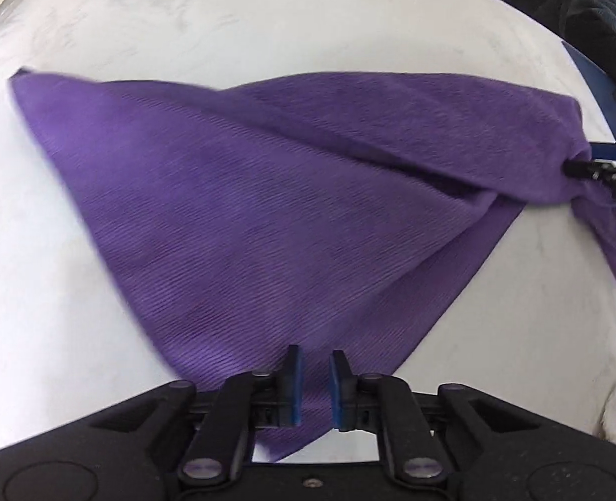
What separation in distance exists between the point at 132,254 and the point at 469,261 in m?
0.19

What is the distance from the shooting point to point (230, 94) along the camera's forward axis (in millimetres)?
189

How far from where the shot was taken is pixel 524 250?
234 millimetres

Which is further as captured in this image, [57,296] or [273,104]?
[273,104]

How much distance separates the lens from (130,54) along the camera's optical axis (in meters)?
0.21

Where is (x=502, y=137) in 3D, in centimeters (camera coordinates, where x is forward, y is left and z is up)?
(22.1, -13.2, 7.9)

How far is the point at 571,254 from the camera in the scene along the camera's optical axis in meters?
0.25

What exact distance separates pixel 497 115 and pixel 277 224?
0.581ft

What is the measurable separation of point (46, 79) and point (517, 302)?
333 mm

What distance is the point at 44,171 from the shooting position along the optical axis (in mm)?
163

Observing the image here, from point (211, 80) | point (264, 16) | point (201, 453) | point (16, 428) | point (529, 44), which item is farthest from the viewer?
point (529, 44)

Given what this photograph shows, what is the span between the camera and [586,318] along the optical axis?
233mm

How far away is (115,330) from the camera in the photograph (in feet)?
0.49

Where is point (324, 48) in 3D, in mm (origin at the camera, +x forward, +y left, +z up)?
(252, -12, 154)

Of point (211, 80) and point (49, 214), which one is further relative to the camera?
point (211, 80)

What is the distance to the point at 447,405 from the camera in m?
0.08

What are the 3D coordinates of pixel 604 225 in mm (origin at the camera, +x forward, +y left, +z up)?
(255, -267, 26)

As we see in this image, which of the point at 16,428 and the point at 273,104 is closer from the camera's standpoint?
the point at 16,428

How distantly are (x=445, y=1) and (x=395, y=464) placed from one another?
482mm

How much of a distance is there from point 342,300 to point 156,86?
0.15 metres

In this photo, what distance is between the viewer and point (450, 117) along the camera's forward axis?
209 mm

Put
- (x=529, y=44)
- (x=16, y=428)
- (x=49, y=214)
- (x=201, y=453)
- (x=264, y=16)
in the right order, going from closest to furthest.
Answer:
(x=201, y=453) → (x=16, y=428) → (x=49, y=214) → (x=264, y=16) → (x=529, y=44)

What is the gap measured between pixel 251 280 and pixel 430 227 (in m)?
0.10
